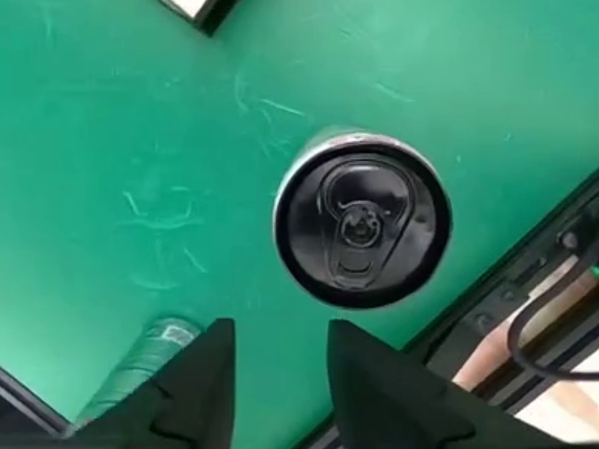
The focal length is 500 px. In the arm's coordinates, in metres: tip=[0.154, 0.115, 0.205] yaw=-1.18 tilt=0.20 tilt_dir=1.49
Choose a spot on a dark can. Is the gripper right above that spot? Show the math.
Dark can: pixel (362, 213)
Going straight down, the gripper lands at: (302, 266)
Gap right in the image ~ 0.018 m
Gap up in the image ~ 0.018 m
Image right, in the arm's axes = (cos(yaw), sin(yaw)) = (cos(-1.18), sin(-1.18)) = (0.381, -0.925)
Image up, in the arm's axes = (-sin(yaw), cos(yaw)) = (0.925, 0.381)
Move = gap right * image right + gap up * image up = 0.018 * (0.381, -0.925) + 0.018 * (0.925, 0.381) = (0.024, -0.010) m
New position = tip + move = (0.154, 0.115) + (0.024, -0.010) = (0.178, 0.105) m
Distance to move = sqrt(0.024**2 + (-0.010)**2) = 0.026 m
Lined up (within 0.02 m)? 0.026 >= 0.02, so no
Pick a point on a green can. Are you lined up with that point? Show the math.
Green can: pixel (167, 334)
Going straight down, the gripper lands at: (302, 266)
Gap right in the image ~ -0.090 m
Gap up in the image ~ -0.087 m
Image right, in the arm's axes = (cos(yaw), sin(yaw)) = (cos(-1.18), sin(-1.18)) = (0.381, -0.925)
Image up, in the arm's axes = (-sin(yaw), cos(yaw)) = (0.925, 0.381)
Move = gap right * image right + gap up * image up = -0.090 * (0.381, -0.925) + (-0.087) * (0.925, 0.381) = (-0.115, 0.050) m
New position = tip + move = (0.154, 0.115) + (-0.115, 0.050) = (0.039, 0.165) m
Distance to move = sqrt((-0.115)**2 + 0.050**2) = 0.125 m
Lined up (within 0.02 m)? 0.125 >= 0.02, so no
